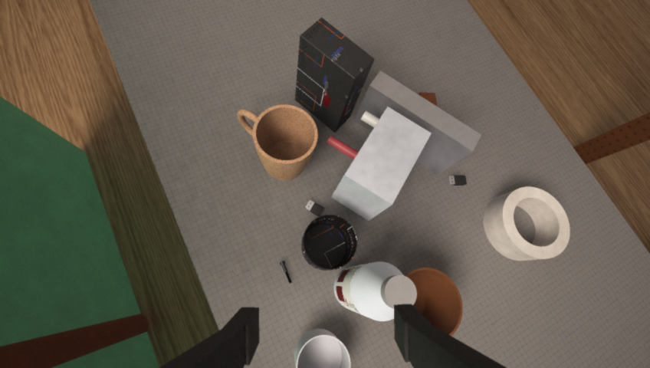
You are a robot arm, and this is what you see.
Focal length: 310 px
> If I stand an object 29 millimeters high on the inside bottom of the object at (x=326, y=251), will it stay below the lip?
Yes.
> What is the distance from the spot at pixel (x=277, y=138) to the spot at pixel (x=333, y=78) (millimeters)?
136 millimeters.
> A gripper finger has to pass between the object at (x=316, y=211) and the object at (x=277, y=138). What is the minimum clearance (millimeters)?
42 millimeters.
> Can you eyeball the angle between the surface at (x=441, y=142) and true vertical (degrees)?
0 deg.
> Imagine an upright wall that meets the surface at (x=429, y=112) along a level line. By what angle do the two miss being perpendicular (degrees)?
0 deg.
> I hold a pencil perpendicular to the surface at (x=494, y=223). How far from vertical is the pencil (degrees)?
90 deg.
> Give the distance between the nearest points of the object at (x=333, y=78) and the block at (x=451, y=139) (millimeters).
8 millimeters.
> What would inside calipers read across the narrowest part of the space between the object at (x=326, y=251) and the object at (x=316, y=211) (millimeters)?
11 millimeters.
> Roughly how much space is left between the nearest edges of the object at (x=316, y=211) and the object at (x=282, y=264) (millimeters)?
82 millimeters.
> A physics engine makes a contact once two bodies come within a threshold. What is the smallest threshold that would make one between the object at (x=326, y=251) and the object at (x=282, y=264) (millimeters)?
28 millimeters.
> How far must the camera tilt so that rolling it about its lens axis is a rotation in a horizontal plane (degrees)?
19 deg.
